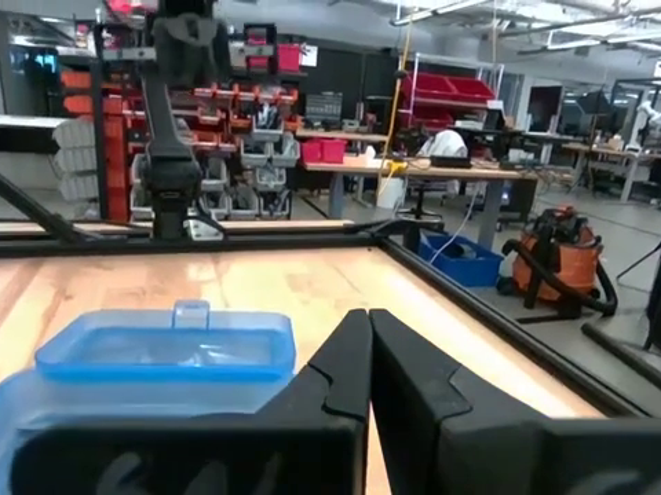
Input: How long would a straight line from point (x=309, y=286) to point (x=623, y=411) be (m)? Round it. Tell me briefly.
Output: Somewhere around 0.38 m.
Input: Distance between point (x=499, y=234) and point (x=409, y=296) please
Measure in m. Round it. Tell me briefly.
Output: approx 3.18 m
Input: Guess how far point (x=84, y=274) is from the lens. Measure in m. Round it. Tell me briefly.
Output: Somewhere near 0.59 m.
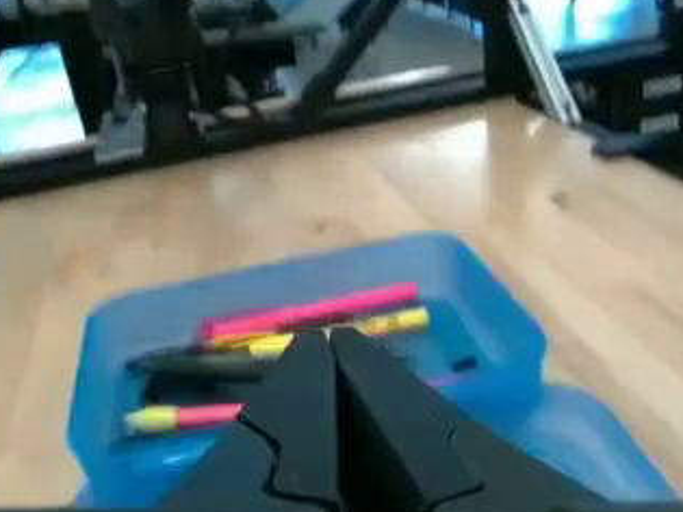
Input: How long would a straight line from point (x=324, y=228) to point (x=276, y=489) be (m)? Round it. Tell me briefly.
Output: Somewhere around 0.47 m.
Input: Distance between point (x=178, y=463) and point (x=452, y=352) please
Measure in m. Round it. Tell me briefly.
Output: approx 0.15 m
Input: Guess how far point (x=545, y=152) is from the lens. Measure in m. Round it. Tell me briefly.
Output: Somewhere near 0.61 m.
